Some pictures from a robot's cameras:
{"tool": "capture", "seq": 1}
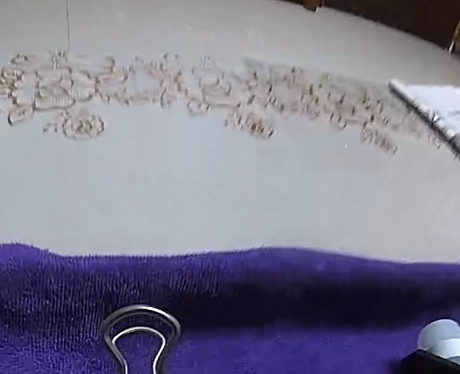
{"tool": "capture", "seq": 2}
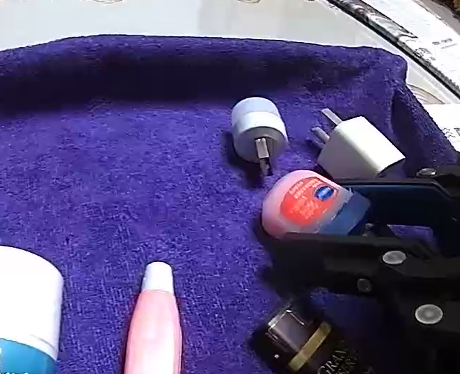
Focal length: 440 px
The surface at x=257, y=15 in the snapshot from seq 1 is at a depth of 1.688 m.
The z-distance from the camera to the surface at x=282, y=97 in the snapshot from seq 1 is 0.324 m.
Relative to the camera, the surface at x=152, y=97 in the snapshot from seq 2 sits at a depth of 0.198 m.
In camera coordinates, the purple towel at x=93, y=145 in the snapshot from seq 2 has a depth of 0.177 m.
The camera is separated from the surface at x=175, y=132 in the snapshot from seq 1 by 0.256 m.
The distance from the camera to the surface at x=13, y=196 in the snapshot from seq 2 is 0.150 m.
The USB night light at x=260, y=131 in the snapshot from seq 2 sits 0.179 m from the camera.
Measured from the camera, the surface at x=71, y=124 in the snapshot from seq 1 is 0.239 m away.
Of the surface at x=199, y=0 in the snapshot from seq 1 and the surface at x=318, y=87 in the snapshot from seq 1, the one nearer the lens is the surface at x=318, y=87 in the snapshot from seq 1.
